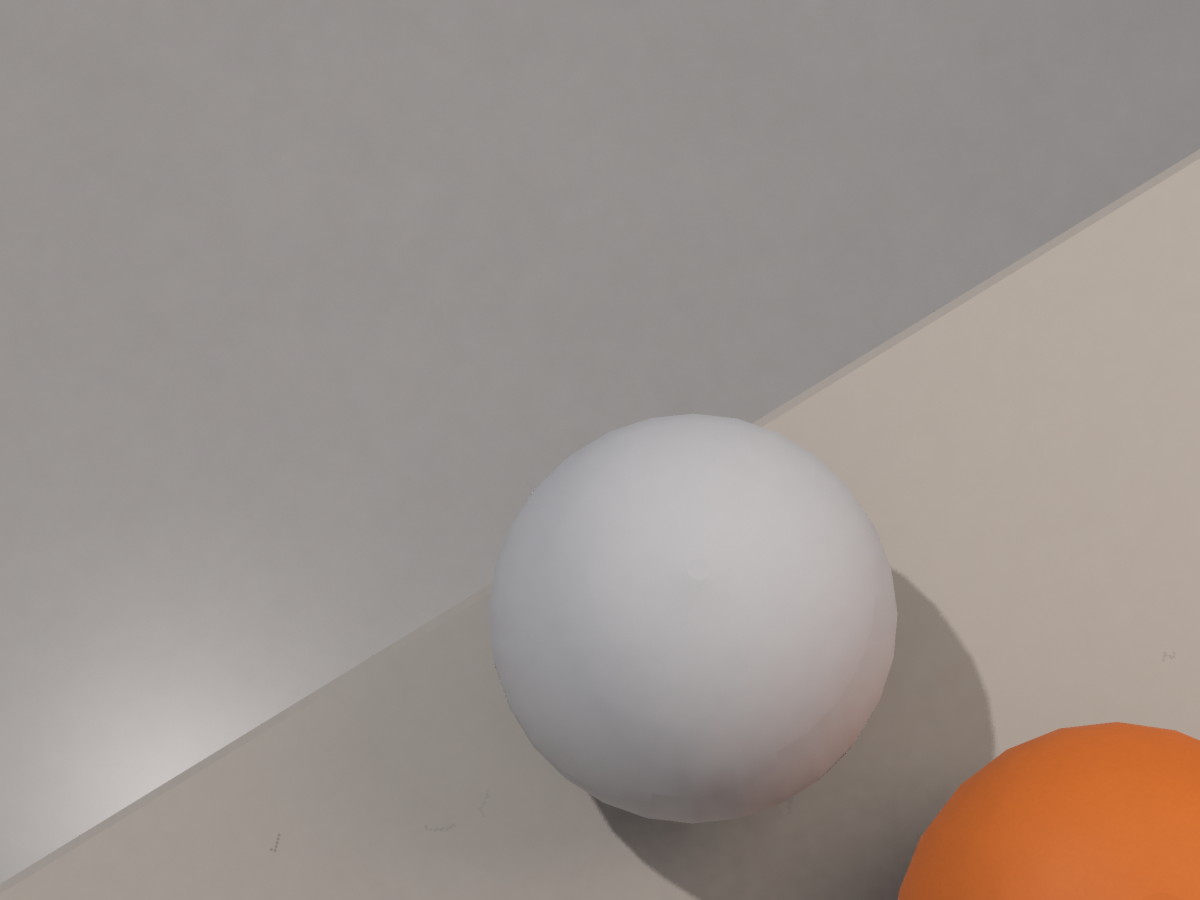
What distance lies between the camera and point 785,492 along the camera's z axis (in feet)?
1.32

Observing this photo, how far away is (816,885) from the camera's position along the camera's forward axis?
17.59 inches

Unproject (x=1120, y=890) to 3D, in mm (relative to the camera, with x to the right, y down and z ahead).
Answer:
(77, 65, 381)

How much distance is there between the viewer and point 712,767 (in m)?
0.40

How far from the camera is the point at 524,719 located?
415 mm

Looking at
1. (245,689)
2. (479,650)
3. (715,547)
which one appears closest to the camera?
(715,547)

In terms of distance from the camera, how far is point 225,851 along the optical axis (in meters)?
0.45

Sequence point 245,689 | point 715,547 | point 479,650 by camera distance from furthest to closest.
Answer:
point 245,689
point 479,650
point 715,547

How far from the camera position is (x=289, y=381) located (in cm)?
126.7

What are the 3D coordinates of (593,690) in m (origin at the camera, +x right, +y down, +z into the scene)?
(-0.001, 0.037, 0.398)

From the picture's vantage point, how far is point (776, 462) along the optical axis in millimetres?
409

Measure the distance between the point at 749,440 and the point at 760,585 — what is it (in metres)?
0.03

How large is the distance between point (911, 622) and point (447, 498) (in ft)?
2.63

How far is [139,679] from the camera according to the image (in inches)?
48.26

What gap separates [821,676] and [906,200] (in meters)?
0.92

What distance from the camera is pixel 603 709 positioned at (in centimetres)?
39.9

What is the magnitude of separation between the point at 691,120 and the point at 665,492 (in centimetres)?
92.2

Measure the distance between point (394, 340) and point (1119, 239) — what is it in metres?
0.82

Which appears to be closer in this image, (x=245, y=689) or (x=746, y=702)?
(x=746, y=702)

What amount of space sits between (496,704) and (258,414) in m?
0.82

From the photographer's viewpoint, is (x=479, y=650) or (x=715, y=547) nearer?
(x=715, y=547)

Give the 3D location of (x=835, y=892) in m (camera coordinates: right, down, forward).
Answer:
(0.041, 0.076, 0.446)
